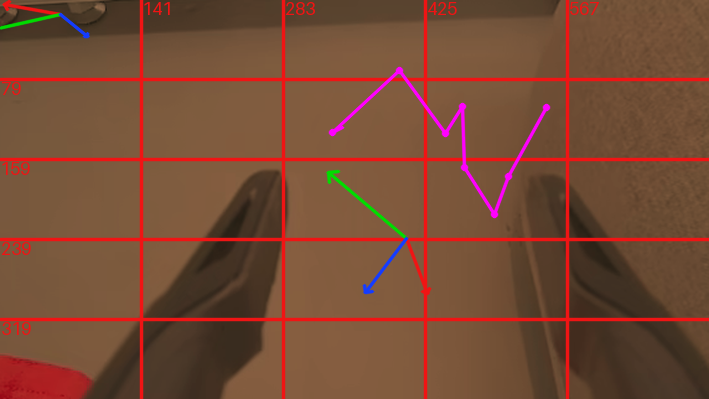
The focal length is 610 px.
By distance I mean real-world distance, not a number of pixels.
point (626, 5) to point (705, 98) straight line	60 mm
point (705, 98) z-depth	172 mm
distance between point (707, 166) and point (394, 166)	367 mm
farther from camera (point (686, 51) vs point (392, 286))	Point (392, 286)
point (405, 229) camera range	493 mm
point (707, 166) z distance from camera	168 mm
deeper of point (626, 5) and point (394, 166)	Point (394, 166)
